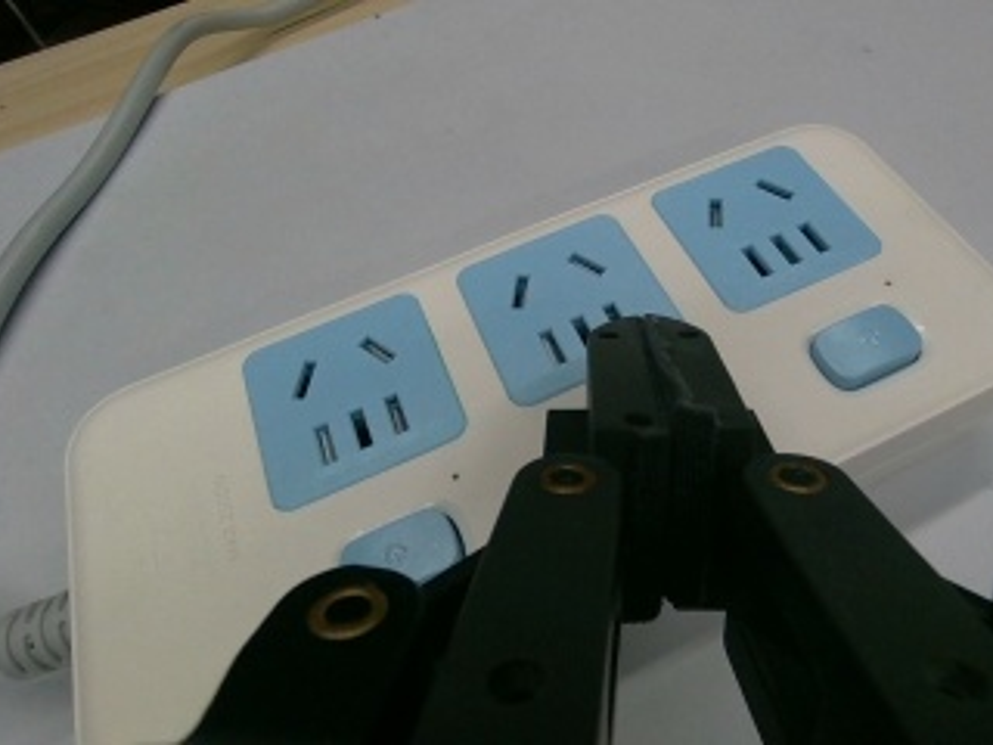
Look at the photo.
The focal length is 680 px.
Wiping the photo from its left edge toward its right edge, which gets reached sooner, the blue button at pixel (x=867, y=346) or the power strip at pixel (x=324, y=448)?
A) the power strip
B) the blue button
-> A
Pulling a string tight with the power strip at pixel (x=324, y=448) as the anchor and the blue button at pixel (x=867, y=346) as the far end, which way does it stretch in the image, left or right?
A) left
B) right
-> B
